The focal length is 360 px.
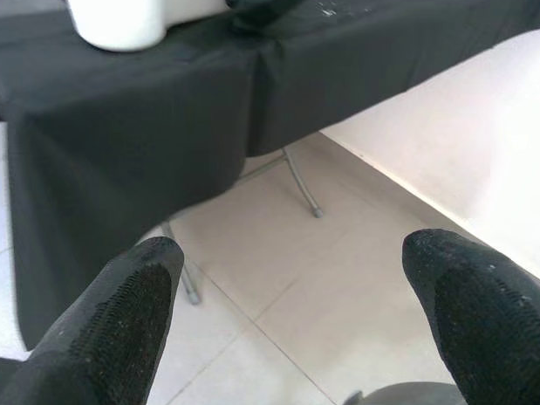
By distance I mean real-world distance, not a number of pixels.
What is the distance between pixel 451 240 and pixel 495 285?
0.02 metres

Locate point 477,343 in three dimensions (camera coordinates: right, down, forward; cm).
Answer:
(4.1, 2.8, 7.0)

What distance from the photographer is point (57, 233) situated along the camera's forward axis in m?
0.29

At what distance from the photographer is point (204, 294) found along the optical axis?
37.07 inches

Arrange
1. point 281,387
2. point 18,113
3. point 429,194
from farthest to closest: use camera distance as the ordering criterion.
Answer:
point 429,194 > point 281,387 > point 18,113

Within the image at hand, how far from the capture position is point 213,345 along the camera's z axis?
86.3cm

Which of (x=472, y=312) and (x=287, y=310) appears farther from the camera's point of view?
(x=287, y=310)

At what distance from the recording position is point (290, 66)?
38.7 centimetres

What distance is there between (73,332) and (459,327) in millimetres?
75

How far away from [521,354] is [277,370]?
867 millimetres

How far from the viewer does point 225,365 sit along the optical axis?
83.8 cm

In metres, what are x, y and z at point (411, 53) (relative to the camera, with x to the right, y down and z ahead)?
(0.206, -0.216, 0.520)

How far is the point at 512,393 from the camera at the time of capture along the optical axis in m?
0.06

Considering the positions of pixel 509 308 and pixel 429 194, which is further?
pixel 429 194

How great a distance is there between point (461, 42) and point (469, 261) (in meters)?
0.65

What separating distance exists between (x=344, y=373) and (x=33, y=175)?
810 millimetres

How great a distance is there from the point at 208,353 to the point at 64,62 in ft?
2.40

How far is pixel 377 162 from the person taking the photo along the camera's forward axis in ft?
4.06

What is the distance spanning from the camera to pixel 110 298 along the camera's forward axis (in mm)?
69

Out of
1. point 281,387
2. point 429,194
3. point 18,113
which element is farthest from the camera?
point 429,194

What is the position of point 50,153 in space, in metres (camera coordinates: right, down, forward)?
(-0.160, -0.036, 0.264)

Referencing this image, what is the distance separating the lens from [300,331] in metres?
0.91

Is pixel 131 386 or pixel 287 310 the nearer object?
pixel 131 386
